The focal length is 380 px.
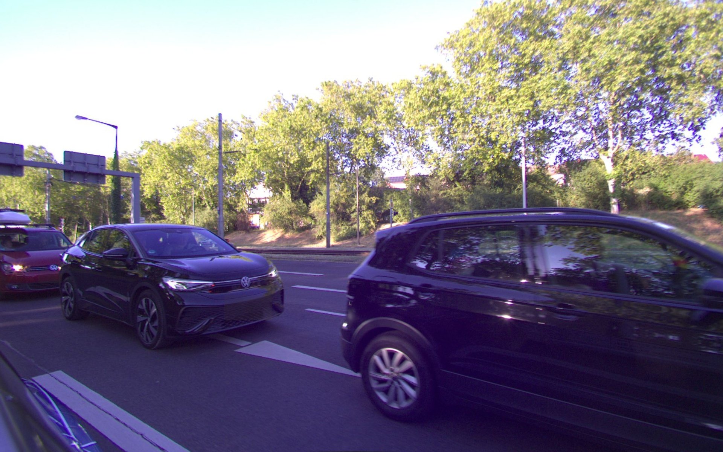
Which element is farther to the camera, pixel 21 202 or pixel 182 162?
pixel 21 202

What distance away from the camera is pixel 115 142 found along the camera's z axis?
30635 millimetres

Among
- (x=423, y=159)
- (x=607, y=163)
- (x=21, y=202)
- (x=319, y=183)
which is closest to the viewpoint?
(x=607, y=163)

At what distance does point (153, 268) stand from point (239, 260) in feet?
4.34

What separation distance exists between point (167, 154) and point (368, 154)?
36398 millimetres

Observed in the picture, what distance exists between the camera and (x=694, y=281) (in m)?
2.48

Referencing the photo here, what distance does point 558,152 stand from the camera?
39242 mm

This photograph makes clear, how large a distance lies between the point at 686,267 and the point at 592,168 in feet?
137

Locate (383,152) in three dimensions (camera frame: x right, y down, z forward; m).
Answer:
(3.36, -8.67, 46.42)

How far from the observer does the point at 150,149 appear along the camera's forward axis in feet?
206

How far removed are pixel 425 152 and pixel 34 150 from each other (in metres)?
83.1

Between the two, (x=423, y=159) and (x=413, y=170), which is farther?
(x=423, y=159)

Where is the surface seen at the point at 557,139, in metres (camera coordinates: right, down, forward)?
(21.31, -8.75, 39.67)

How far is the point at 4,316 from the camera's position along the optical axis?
7.36m

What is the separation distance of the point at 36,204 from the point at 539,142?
89884mm

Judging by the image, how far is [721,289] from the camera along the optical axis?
5.86 ft

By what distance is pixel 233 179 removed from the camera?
2292 inches

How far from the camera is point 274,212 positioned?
55.2 meters

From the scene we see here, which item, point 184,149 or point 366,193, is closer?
point 366,193

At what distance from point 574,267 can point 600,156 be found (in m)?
37.7

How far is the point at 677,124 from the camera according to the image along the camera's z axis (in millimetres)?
32599

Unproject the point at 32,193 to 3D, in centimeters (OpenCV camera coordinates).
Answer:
(-6372, -596, 7406)

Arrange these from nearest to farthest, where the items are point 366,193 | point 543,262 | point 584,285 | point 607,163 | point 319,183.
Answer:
point 543,262
point 584,285
point 607,163
point 366,193
point 319,183
